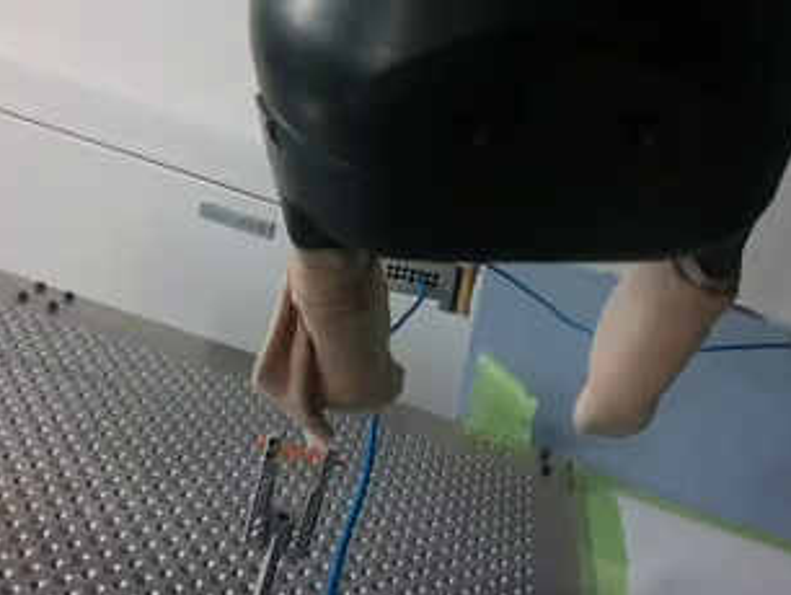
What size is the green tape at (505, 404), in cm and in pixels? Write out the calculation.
Actual span ≈ 7.7 cm
Edges: (496, 441), (510, 373)
Span in the image = √((510 - 496)² + (441 - 373)²) = 69 px
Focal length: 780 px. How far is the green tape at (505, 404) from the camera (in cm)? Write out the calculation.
Distance = focal length × actual span / span in the image = 780 × 7.7 / 69 = 87.0 cm
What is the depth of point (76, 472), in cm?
56.2
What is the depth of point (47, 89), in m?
1.312
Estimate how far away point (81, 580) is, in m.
0.477
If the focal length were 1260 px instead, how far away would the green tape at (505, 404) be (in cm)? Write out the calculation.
Distance = focal length × actual span / span in the image = 1260 × 7.7 / 69 = 140.6 cm
